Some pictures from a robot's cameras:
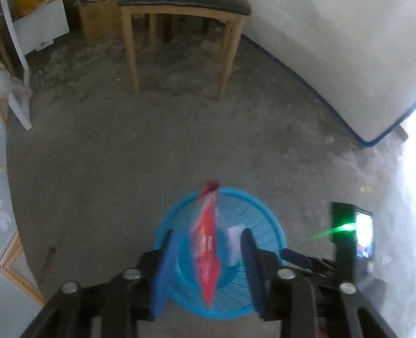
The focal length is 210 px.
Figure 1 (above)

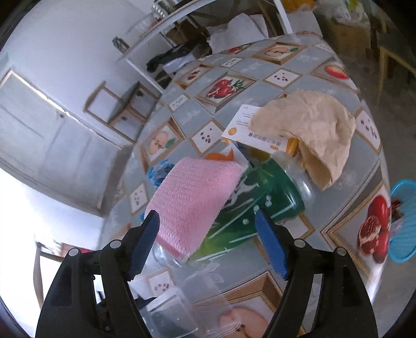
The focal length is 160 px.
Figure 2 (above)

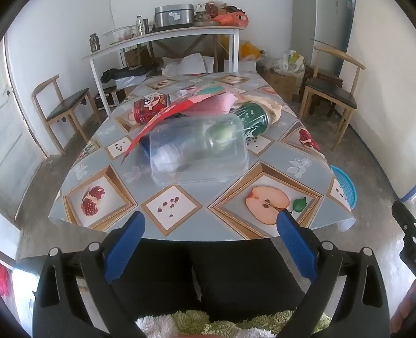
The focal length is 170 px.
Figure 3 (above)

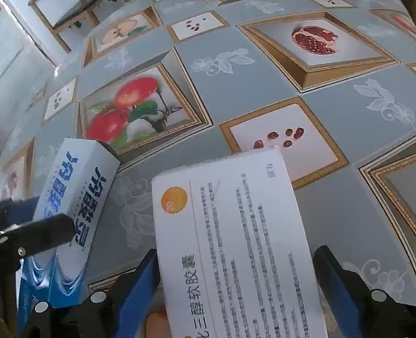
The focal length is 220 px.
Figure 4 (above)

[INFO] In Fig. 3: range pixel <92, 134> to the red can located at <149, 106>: 135.6 cm
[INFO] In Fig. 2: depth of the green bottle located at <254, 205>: 13.6 cm
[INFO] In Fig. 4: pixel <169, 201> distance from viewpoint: 11.1 cm
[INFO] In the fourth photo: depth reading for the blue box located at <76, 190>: 13.2 cm
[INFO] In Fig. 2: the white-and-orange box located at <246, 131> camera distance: 21.9 cm
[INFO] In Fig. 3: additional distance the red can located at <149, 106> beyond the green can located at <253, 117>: 6.6 cm
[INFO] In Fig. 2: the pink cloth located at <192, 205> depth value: 14.0 cm
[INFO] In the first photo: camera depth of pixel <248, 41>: 115.1 cm
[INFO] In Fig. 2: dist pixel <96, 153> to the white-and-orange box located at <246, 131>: 186.6 cm
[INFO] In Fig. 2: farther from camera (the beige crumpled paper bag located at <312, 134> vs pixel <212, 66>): Pixel <212, 66>
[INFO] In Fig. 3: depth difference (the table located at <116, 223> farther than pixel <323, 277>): 17.3 cm
